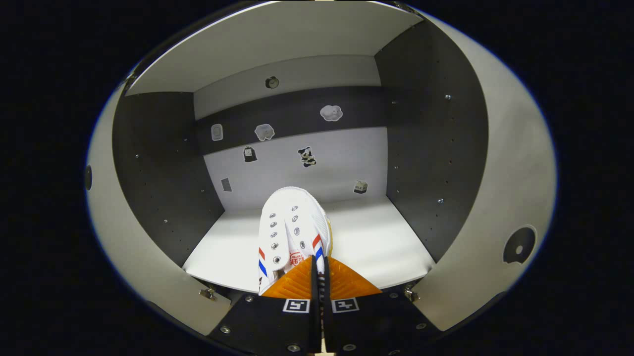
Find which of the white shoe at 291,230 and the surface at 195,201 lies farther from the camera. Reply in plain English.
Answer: the surface at 195,201
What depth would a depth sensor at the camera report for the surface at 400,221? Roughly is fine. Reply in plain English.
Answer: It's 31 cm away.
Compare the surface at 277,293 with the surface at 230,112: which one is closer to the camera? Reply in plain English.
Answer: I'd say the surface at 277,293.
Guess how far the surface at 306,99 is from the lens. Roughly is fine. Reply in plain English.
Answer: It's about 31 cm away.
